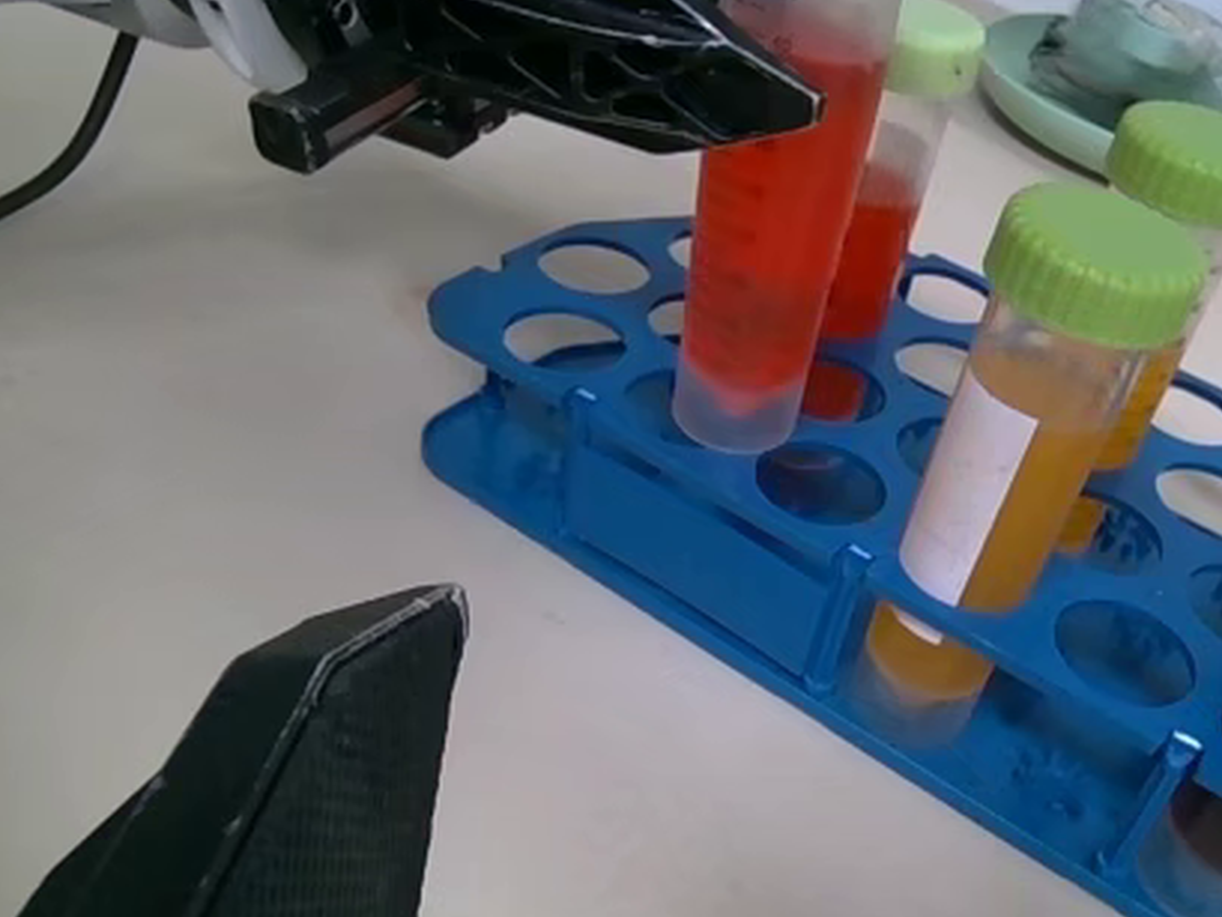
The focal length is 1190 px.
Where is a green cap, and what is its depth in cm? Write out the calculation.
Position in the image: (1086, 261)
Opposite edges: (1000, 228), (1195, 303)
Span in pixels = sqrt((1195 - 1000)^2 + (303 - 228)^2) = 209 px
Actual span ≈ 3.2 cm
Distance = focal length * actual span / span in pixels = 1190 * 3.2 / 209 = 18.2 cm
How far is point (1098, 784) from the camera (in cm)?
24.7
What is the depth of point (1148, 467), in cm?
27.5
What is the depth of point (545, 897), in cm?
21.4
